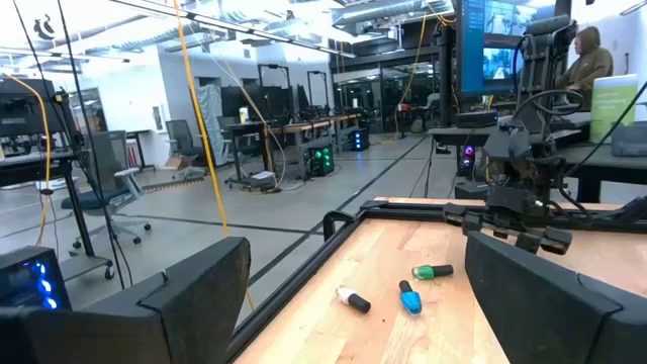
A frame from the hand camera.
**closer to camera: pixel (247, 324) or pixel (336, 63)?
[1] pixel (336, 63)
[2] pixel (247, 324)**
2

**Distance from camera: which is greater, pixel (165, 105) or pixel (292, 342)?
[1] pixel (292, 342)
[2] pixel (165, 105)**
2

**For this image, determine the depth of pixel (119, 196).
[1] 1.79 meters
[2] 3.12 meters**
2

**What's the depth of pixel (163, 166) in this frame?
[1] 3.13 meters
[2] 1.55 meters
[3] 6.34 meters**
3

